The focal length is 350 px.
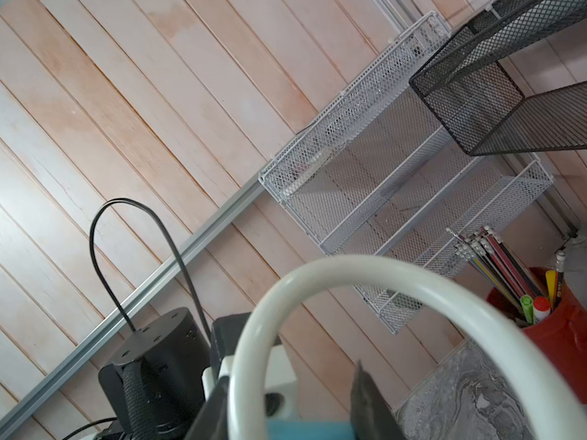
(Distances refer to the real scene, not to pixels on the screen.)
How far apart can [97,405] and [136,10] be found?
0.64 metres

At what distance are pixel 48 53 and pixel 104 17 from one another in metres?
0.11

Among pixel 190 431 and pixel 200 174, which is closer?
pixel 190 431

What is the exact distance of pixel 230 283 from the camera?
63.5cm

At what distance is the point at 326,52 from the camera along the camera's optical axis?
587mm

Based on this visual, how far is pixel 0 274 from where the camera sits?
60.4 cm

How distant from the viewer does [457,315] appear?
2.89 inches

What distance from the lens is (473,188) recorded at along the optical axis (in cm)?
59.1

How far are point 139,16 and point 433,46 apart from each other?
47.0cm

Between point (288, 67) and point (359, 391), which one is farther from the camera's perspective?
point (288, 67)

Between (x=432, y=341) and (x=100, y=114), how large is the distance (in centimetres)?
70.4

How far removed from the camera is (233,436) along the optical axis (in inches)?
2.74

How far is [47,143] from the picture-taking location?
582 millimetres

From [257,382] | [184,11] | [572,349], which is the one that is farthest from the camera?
[184,11]

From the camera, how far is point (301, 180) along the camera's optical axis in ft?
1.56

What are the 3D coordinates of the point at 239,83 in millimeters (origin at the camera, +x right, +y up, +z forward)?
(-93, 220, 587)

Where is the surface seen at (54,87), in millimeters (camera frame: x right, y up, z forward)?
(-398, 207, 571)

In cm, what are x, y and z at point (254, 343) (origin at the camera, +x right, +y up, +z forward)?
(-0.8, -2.4, 7.7)

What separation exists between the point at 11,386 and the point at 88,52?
0.55 metres

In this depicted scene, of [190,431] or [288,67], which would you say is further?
[288,67]

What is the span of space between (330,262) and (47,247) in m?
0.67

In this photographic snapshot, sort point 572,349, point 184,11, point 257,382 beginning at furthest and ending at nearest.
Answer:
point 184,11 → point 572,349 → point 257,382

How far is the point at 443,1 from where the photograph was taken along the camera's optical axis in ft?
1.69
